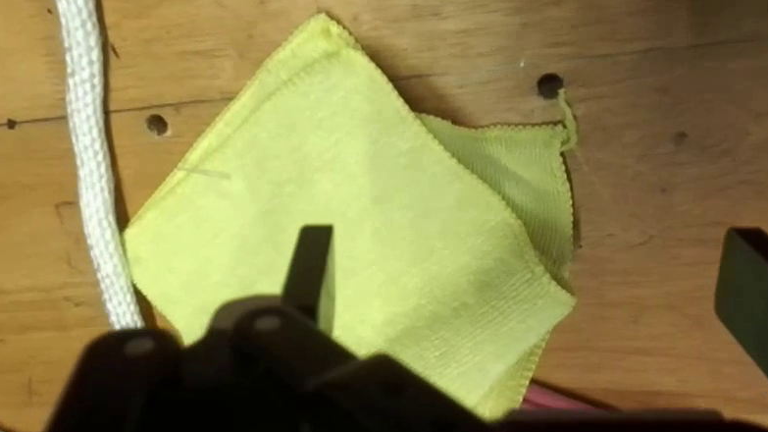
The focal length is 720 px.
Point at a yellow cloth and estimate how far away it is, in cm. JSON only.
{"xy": [440, 195], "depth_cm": 25.5}
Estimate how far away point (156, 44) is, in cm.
28.7
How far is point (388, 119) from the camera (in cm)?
25.1
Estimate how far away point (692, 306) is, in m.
0.28
